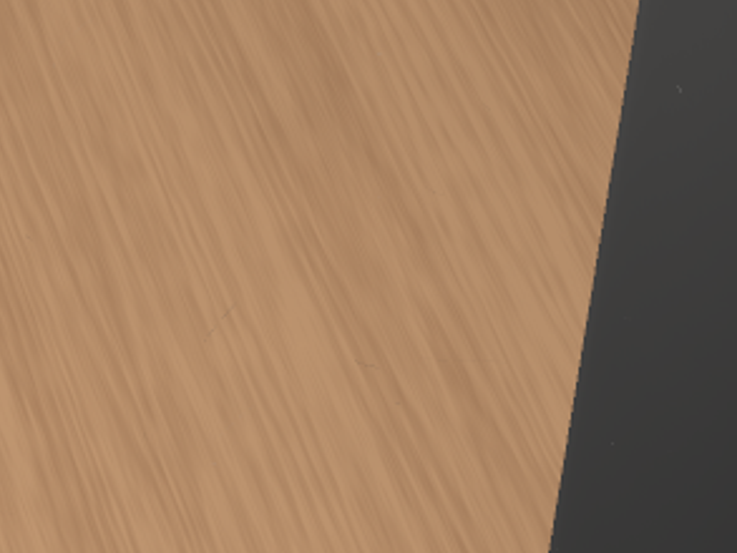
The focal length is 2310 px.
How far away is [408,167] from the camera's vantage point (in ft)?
2.43

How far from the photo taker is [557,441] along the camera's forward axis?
0.69 meters

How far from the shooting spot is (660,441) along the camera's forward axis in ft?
0.96

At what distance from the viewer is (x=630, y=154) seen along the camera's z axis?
0.892 feet

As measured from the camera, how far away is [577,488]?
331mm

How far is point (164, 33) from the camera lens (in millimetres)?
763
